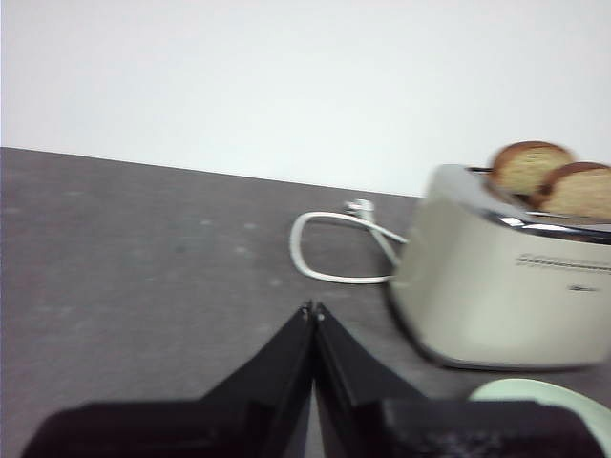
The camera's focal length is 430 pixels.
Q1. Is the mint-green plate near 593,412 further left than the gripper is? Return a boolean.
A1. false

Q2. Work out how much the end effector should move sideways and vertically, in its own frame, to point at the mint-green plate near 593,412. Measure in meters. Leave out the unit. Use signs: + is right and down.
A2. (0.264, 0.233)

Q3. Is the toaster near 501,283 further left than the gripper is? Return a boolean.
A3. false

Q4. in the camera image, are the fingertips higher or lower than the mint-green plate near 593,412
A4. higher

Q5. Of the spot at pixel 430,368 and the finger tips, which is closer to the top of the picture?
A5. the finger tips

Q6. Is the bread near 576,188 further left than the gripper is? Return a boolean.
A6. false

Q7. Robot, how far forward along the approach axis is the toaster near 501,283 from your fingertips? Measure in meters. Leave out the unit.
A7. 0.239

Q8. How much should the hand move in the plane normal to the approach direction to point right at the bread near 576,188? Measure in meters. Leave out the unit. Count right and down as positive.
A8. (0.244, 0.034)

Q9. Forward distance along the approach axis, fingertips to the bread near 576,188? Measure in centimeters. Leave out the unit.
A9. 27.7

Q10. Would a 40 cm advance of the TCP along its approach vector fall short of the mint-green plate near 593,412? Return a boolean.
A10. false

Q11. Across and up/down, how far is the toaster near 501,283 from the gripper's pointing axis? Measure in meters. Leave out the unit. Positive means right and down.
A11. (0.172, 0.114)

